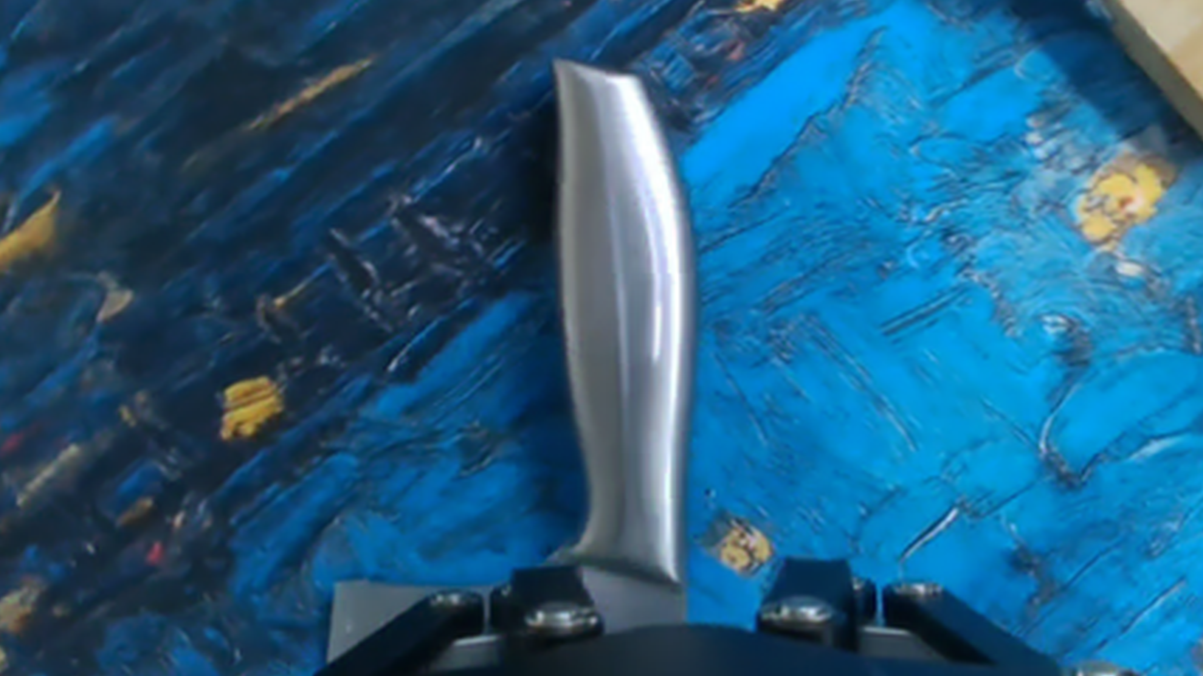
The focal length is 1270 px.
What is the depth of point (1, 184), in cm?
29.1
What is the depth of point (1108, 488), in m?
0.31
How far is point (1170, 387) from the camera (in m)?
0.31
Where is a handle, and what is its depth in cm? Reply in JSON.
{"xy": [626, 311], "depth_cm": 28.4}
